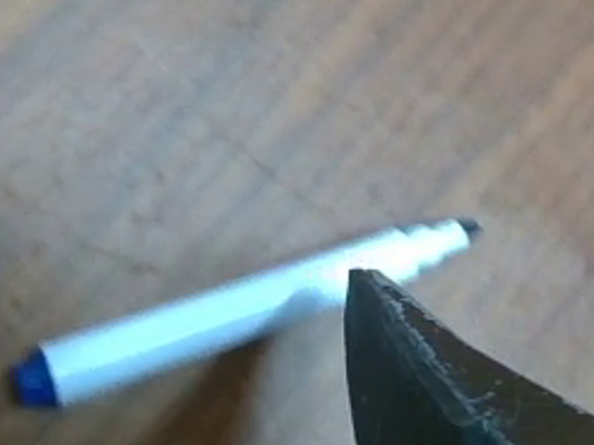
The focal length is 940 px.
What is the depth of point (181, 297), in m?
0.161
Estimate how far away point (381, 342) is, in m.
0.117
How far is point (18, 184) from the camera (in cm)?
15.6
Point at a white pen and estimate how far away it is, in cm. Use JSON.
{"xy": [246, 301], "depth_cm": 16.1}
